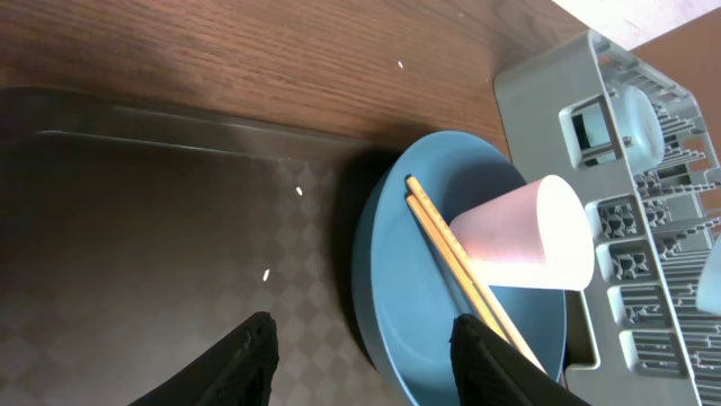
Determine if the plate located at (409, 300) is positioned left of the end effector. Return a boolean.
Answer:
False
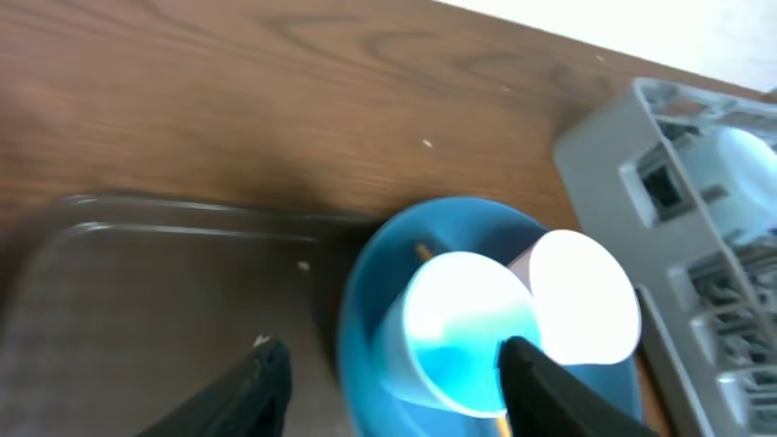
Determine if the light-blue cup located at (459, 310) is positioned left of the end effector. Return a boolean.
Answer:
False
